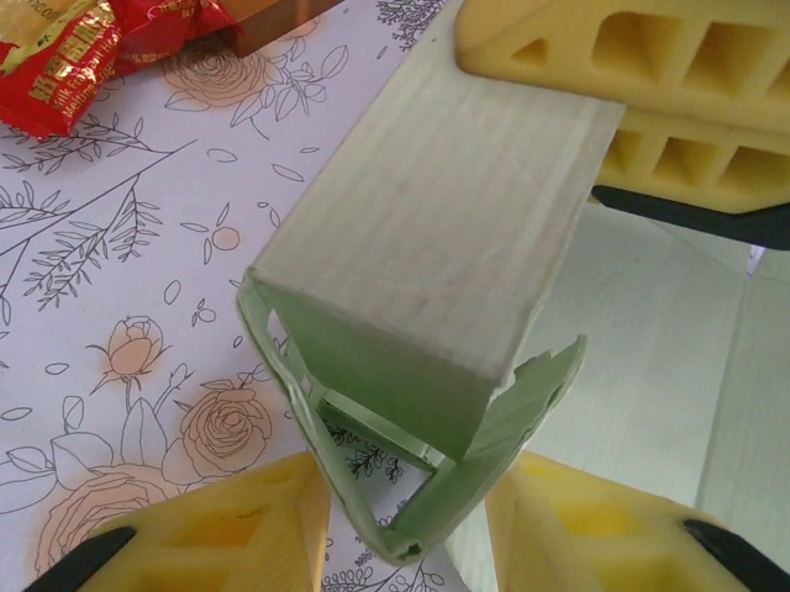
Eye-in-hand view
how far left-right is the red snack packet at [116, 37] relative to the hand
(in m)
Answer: Approximately 0.095 m to the left.
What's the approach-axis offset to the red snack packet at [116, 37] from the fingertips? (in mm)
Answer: 108 mm forward.
